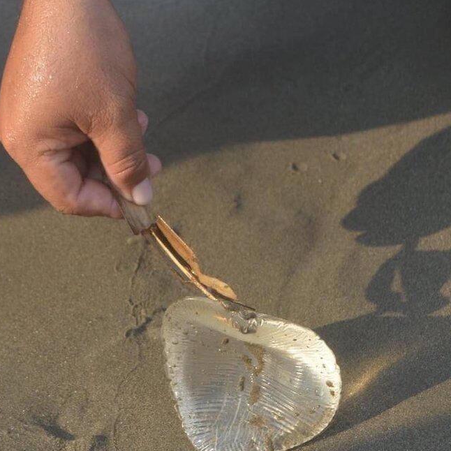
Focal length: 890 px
The distance from the spot at (391, 104) to the clear jelly-like object at pixel (248, 380) is 328 mm.
From the viewpoint of this photo, the clear jelly-like object is 663 mm away.
In this image, the depth of the spot at (345, 329) is roughly 693 mm.
Between the spot at (153, 422) and the spot at (391, 104), the one closer to the camera is the spot at (153, 422).
The distance between the lens and the spot at (56, 289) is 740 mm.
The Euclidean distance from the spot at (153, 422) to the spot at (56, 289) measures 148 mm.
